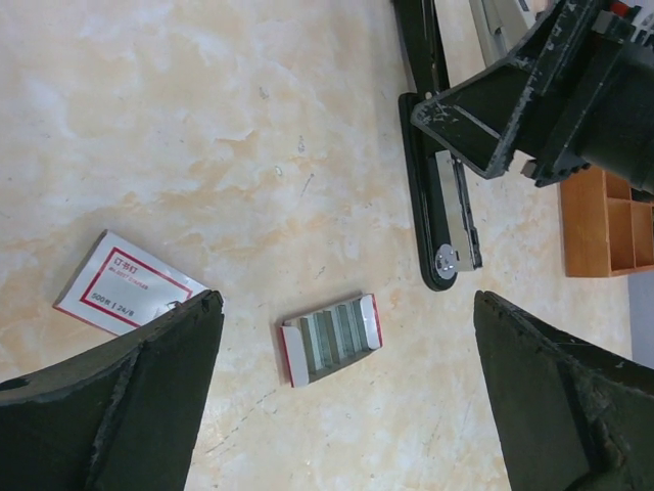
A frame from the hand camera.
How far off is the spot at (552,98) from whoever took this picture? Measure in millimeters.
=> roughly 229 millimeters
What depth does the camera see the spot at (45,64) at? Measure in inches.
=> roughly 7.8 inches
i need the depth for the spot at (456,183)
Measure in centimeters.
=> roughly 33.2 centimeters
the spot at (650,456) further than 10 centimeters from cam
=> no
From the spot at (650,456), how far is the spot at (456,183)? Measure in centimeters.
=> roughly 28.8 centimeters
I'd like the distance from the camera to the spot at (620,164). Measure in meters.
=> roughly 0.223 meters
